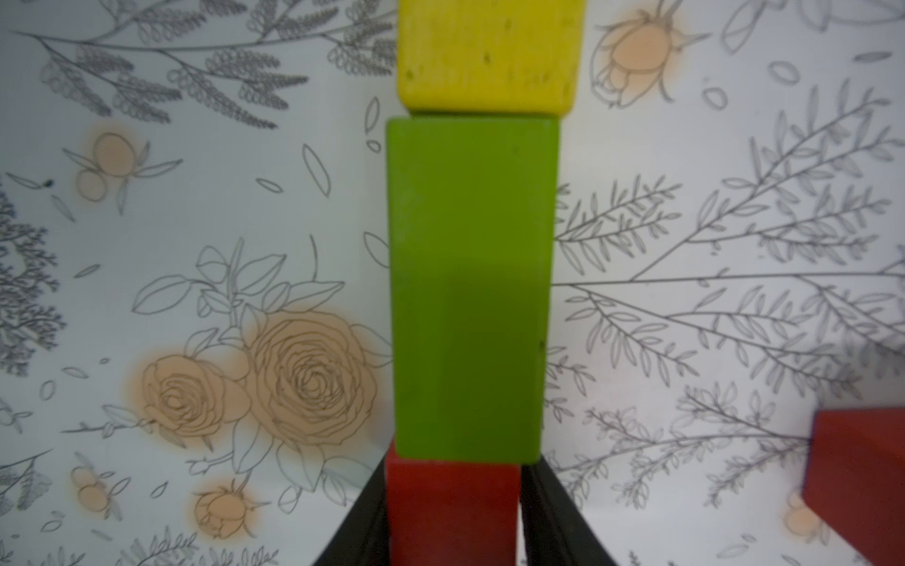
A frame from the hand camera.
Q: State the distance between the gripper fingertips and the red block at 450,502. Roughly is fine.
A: 2 cm
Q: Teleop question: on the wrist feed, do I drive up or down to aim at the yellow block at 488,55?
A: Up
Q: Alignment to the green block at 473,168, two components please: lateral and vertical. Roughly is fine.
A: 0 cm to the right, 8 cm up
